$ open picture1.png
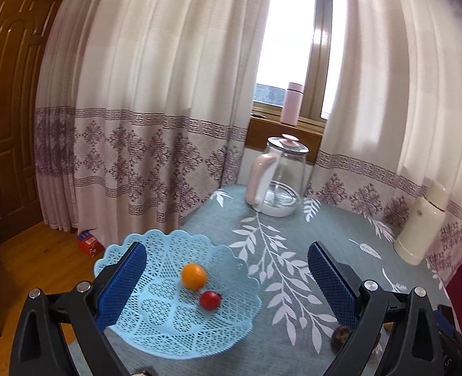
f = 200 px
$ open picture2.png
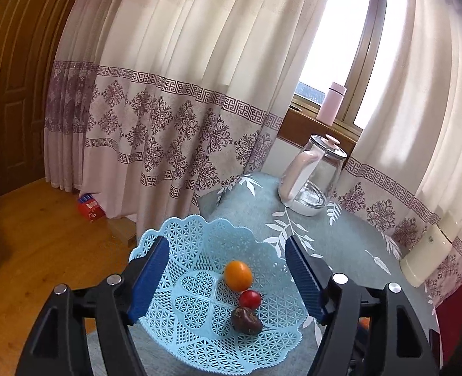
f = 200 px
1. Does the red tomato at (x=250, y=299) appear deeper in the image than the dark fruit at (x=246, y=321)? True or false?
True.
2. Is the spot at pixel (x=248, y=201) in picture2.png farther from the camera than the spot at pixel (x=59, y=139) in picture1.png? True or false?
False.
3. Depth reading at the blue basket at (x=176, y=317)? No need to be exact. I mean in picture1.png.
0.22 m.
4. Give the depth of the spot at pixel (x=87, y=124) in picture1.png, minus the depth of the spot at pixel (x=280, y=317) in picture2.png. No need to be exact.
0.65 m.
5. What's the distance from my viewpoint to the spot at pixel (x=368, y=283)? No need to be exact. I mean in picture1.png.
0.06 m.
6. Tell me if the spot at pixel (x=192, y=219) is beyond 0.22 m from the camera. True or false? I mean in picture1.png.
True.
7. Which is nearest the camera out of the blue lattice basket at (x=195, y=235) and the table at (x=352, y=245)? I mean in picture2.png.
The blue lattice basket.
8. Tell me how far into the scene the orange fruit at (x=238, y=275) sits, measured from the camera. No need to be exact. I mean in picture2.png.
0.25 m.
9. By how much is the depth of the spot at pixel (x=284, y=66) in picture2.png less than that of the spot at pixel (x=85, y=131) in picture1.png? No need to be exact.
0.30 m.
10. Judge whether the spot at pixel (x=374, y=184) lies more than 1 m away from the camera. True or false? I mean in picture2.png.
False.
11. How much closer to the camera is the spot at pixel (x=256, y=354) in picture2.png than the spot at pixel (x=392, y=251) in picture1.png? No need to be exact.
0.28 m.
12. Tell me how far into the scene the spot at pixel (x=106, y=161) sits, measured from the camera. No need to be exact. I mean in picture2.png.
0.98 m.
